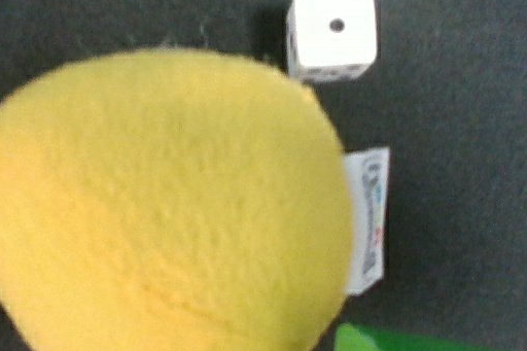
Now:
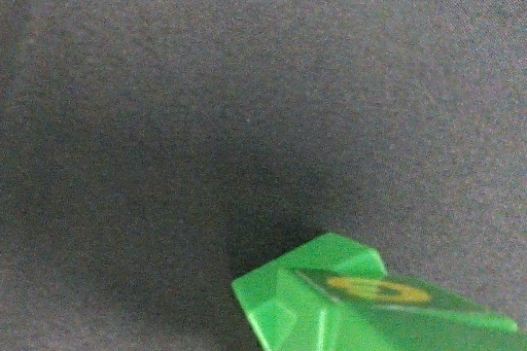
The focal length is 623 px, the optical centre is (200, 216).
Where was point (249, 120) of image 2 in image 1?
out of view
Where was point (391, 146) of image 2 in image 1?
out of view
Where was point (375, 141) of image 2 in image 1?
out of view
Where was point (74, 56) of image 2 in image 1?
out of view
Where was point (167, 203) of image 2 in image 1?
out of view
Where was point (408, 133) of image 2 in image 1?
out of view
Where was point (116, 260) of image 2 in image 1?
out of view
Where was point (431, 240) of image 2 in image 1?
out of view
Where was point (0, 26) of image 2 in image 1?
out of view
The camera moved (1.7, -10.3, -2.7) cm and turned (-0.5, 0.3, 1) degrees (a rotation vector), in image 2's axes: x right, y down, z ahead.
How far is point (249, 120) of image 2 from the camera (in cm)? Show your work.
Match in image 1: out of view, so can't triangulate
Depth by eye ≈ 17.3 cm
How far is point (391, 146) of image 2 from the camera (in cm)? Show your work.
Match in image 1: out of view, so can't triangulate
Depth by eye ≈ 17.2 cm
